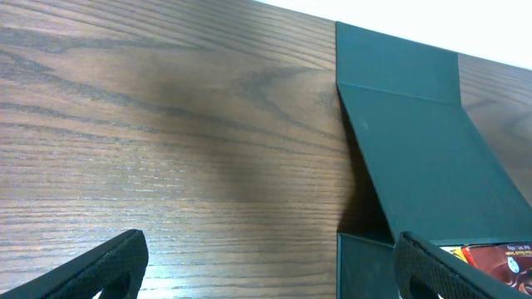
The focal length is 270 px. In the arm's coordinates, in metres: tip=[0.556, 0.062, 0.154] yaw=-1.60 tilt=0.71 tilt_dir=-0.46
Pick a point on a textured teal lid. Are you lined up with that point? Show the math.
Textured teal lid: pixel (451, 199)
Going straight down, the gripper lands at: (206, 215)
Error right in the image: about 0.217 m
Error up in the image: about 0.015 m
Image right, in the arm's axes = (cos(yaw), sin(yaw)) = (cos(-1.60), sin(-1.60)) = (-0.029, -1.000)
Image up, in the arm's axes = (-sin(yaw), cos(yaw)) = (1.000, -0.029)
Move = error right * image right + error up * image up = 0.217 * (-0.029, -1.000) + 0.015 * (1.000, -0.029) = (0.009, -0.217) m
Goal = tip + move = (0.556, 0.062) + (0.009, -0.217) = (0.565, -0.155) m
Length of the move = sqrt(0.009^2 + (-0.217)^2) = 0.217 m
Lined up (within 0.02 m)? 0.217 >= 0.02, so no
